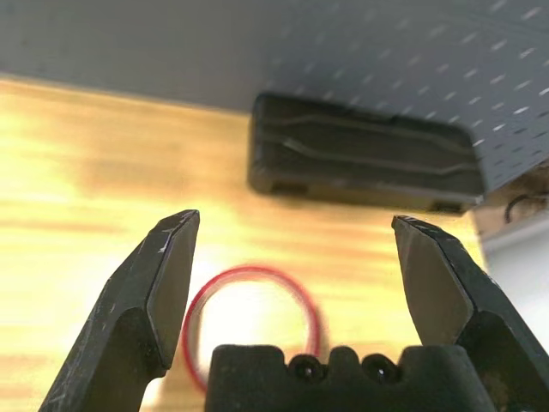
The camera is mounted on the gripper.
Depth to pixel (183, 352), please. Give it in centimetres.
Maybe 20 centimetres.
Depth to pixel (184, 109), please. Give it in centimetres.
Maybe 28 centimetres.
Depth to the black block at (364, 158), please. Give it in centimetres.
Maybe 25 centimetres.
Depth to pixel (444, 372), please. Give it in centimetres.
Maybe 6 centimetres.
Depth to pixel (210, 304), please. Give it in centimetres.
Maybe 21 centimetres.
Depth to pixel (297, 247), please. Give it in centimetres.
Maybe 24 centimetres.
